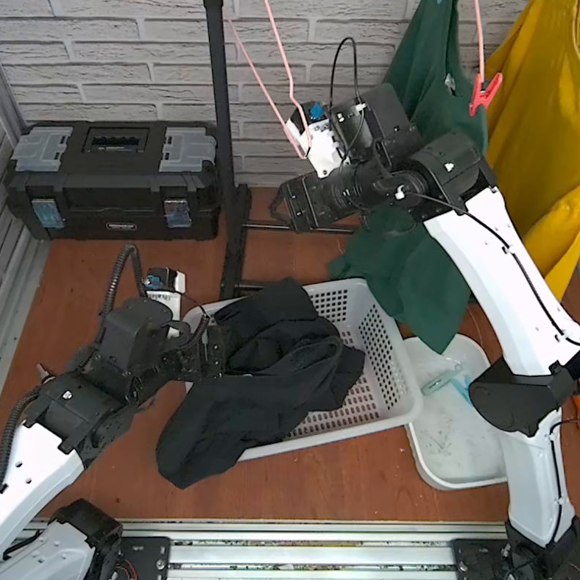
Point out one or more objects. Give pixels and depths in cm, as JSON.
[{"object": "red clothespin green shirt", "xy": [484, 98], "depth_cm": 57.2}, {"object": "black t-shirt", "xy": [274, 346], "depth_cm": 88.5}, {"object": "white perforated laundry basket", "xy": [383, 391], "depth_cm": 90.3}, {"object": "black toolbox", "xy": [118, 180], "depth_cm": 100.7}]
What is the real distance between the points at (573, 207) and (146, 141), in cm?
76.5
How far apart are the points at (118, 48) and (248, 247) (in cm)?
46.5
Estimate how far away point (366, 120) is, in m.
0.545
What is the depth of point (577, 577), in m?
0.732
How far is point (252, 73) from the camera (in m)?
0.716
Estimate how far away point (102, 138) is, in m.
1.075
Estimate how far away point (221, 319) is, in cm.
90.7
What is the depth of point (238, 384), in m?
0.774
